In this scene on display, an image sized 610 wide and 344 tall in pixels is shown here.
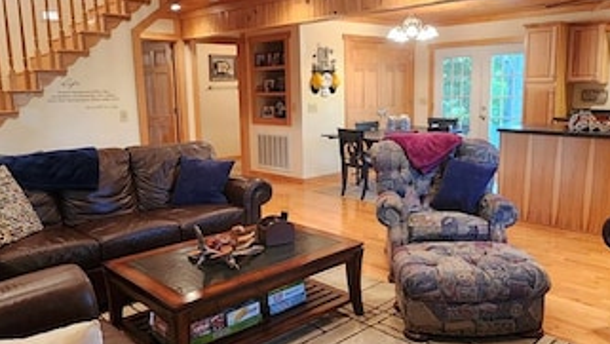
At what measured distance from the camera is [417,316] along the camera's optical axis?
2636mm

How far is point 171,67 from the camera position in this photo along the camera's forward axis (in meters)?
7.04

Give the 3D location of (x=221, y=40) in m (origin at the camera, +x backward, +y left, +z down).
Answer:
(-7.72, 1.20, -1.93)

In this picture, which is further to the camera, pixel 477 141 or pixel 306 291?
pixel 477 141

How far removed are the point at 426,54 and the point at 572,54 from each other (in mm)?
2374

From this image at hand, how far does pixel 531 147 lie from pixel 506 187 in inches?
18.8

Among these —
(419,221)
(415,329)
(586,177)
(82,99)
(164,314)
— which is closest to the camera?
(164,314)

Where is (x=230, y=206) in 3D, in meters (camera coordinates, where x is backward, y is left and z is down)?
(-3.96, 0.55, 0.26)

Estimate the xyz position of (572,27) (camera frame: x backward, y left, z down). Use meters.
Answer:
(-6.68, -3.55, -1.91)

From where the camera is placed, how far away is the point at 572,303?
3091mm

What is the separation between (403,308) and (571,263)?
71.2 inches

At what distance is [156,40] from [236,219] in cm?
390

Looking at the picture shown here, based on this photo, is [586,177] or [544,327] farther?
[586,177]

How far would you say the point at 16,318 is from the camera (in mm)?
1923

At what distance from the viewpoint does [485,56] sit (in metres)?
7.84

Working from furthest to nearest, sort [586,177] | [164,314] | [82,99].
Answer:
[82,99]
[586,177]
[164,314]

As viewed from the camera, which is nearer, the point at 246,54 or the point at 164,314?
the point at 164,314

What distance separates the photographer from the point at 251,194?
3936 mm

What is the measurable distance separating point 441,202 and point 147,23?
422 centimetres

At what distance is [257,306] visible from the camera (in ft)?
8.48

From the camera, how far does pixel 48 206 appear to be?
3.57 meters

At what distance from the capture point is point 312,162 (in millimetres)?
7289

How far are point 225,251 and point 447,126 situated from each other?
4633 mm
